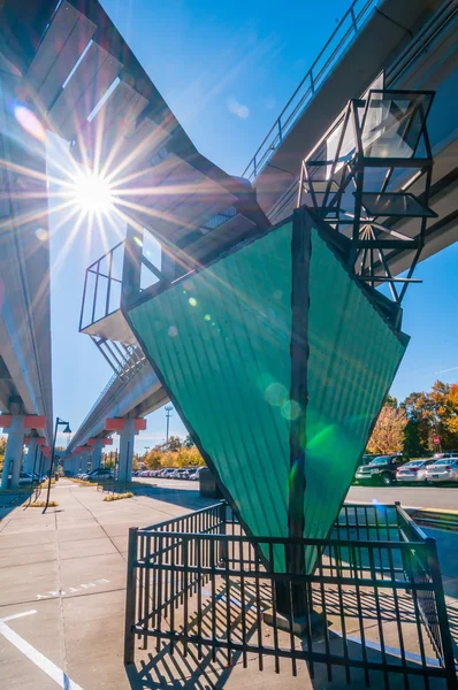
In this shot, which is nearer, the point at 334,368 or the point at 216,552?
the point at 334,368

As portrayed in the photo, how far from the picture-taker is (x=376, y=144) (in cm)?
479

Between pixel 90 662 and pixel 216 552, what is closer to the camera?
pixel 90 662

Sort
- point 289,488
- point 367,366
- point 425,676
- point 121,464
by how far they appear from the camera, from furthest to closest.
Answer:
point 121,464, point 367,366, point 289,488, point 425,676

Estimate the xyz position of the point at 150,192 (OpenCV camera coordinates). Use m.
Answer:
(-1.55, -3.00, 7.09)

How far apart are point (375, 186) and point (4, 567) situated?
10.4m

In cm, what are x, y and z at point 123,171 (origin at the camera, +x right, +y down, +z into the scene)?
(-209, -344, 716)

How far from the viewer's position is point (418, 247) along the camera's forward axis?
5.24 m

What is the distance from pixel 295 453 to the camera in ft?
12.8

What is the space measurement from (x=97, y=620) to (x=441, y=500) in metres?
14.0

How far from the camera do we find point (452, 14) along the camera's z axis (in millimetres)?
6367

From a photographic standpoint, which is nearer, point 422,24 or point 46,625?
point 46,625

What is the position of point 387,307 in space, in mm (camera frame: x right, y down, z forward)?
(2289, -541, 5215)

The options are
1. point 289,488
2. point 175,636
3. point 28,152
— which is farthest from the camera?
point 28,152

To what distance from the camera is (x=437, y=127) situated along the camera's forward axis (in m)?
6.80

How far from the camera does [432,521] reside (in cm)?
948

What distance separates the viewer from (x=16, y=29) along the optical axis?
561 cm

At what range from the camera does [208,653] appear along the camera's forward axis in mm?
3453

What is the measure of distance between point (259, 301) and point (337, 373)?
128cm

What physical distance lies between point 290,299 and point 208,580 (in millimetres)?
4622

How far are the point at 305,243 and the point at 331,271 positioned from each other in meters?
0.52

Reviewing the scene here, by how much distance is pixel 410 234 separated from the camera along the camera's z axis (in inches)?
370

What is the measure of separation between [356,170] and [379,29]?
227 inches
